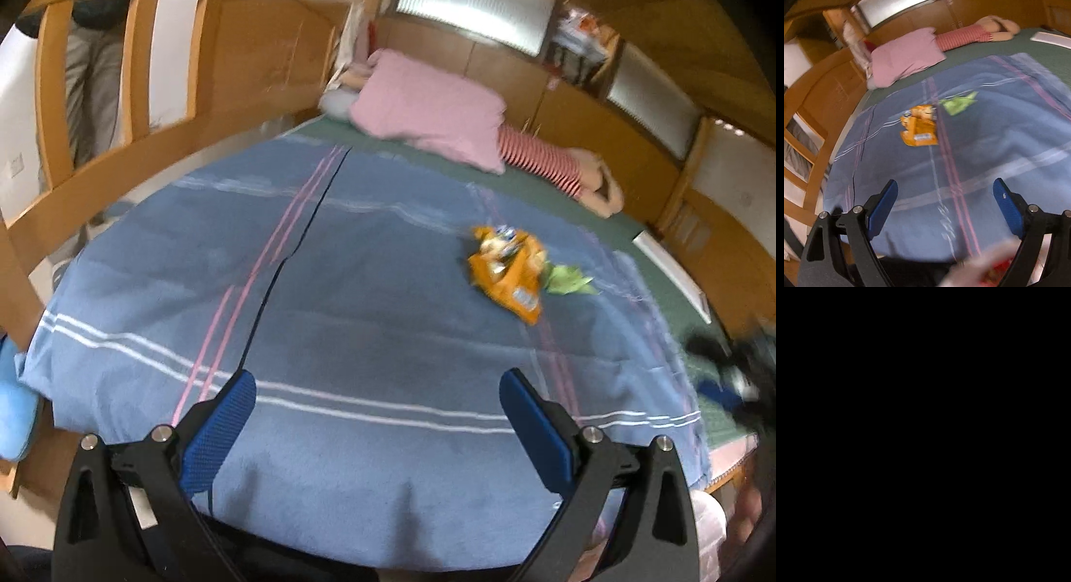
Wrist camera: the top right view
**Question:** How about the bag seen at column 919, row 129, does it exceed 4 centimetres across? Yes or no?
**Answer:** yes

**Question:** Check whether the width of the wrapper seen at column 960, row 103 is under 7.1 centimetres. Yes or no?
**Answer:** yes

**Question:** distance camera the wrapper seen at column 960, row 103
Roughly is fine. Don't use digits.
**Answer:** thirty-seven centimetres

